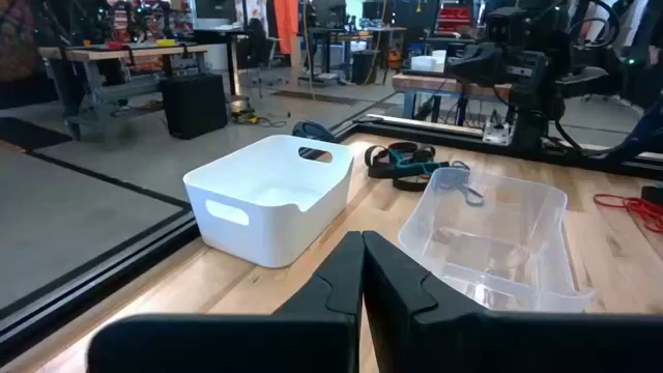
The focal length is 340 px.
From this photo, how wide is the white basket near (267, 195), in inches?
7.8 in
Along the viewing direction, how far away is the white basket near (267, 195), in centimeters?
49.3 cm
